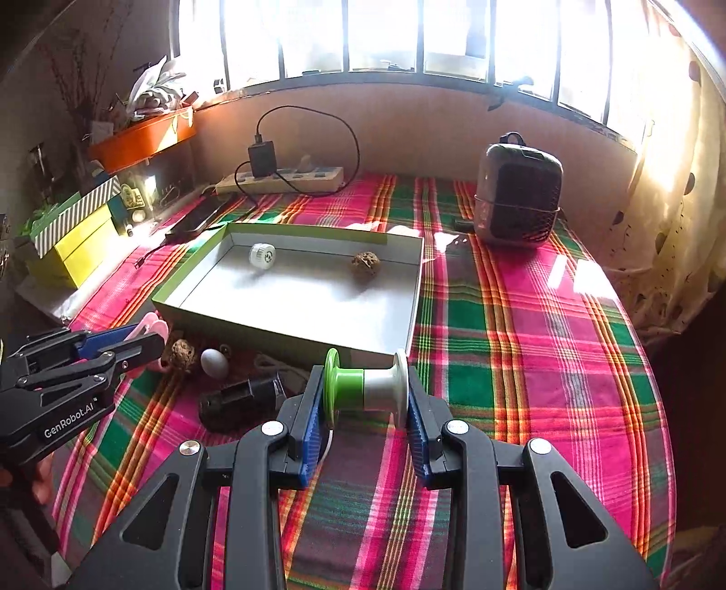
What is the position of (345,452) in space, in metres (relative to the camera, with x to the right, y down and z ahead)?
(-0.010, 0.095, 0.161)

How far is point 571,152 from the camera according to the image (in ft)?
1.266

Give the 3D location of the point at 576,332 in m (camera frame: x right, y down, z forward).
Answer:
(0.221, 0.029, 0.222)

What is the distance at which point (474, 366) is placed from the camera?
0.203m

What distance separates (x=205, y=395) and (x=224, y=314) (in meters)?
0.098

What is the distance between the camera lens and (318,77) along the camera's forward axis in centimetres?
40.7

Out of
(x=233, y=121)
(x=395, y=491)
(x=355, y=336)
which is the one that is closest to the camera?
(x=395, y=491)

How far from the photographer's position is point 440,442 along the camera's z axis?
71 mm

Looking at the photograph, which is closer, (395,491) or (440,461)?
(440,461)

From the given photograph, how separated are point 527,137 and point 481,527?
59.6 cm

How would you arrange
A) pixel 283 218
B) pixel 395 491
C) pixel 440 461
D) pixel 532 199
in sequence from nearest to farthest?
1. pixel 440 461
2. pixel 395 491
3. pixel 532 199
4. pixel 283 218

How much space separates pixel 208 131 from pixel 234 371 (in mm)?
609

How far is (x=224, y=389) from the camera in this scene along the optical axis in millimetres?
170

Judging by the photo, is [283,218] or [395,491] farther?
[283,218]

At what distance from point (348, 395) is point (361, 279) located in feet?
0.620

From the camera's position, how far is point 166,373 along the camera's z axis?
199mm

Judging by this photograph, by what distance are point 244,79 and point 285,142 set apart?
0.679 ft

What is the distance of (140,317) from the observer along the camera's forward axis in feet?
0.817

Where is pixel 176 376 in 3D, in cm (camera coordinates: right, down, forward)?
(-16.0, 6.3, 19.8)

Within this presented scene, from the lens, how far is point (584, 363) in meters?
0.194

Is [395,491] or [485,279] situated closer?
[395,491]

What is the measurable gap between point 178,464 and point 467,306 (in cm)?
25.2

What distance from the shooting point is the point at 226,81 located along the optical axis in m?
0.425
